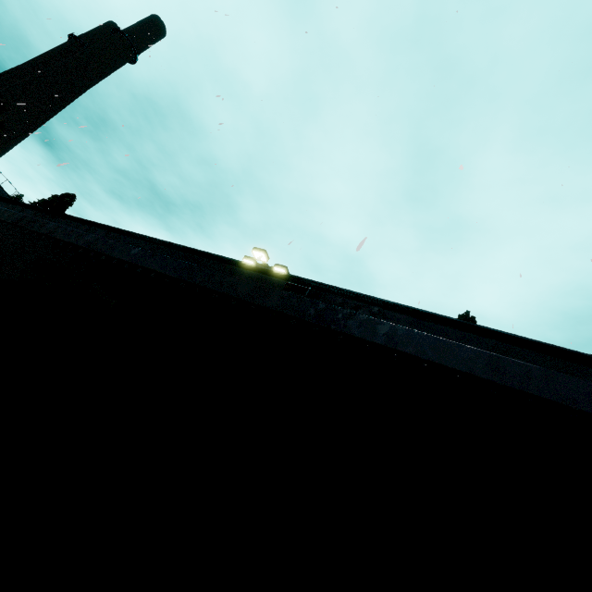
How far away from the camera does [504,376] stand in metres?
1.00

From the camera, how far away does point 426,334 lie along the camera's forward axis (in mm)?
1134

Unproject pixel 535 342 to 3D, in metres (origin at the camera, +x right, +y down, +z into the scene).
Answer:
(0.84, 0.16, 1.04)

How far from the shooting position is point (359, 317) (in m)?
1.23

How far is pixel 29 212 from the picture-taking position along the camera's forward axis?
7.75 ft

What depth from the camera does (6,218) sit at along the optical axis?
2277 mm

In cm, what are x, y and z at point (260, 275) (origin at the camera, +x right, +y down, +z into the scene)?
(-18, -11, 153)

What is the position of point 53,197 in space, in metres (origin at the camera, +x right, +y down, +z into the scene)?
(-29.71, -12.05, 36.22)

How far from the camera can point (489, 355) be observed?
1.05 metres

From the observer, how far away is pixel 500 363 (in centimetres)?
103

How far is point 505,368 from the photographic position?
101 cm

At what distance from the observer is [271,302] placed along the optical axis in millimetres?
1359

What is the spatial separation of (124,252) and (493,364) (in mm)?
1928

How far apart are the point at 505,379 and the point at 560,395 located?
0.15 m
